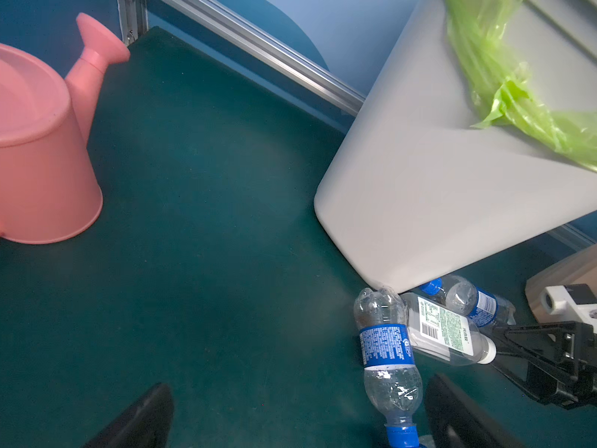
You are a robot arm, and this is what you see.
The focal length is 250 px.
The z-distance from the camera to point (239, 93) is 47.6cm.
The z-distance from the camera to point (130, 303) is 23.4cm.
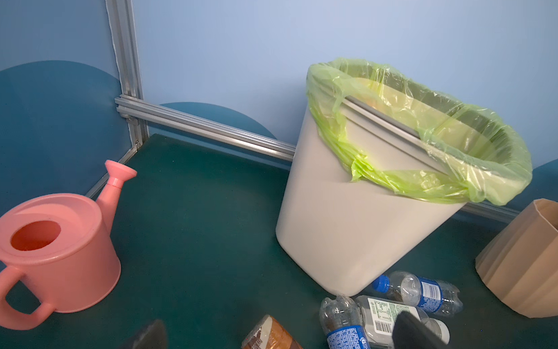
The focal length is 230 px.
The z-distance from the camera to point (146, 28) is 47.7cm.
The z-distance from the camera to point (434, 93) is 38.1cm.
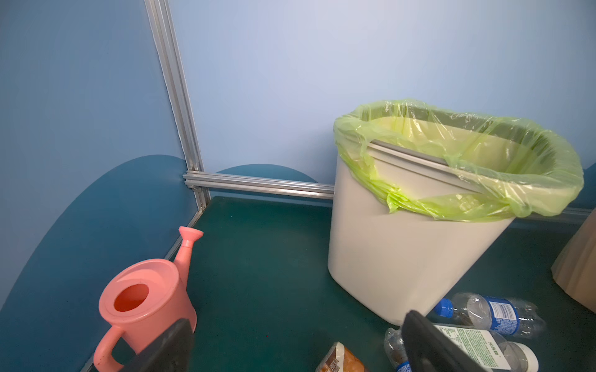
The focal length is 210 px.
The z-distance from the camera to point (246, 144) is 56.1cm.
The z-distance from the camera to point (312, 159) is 56.6cm.
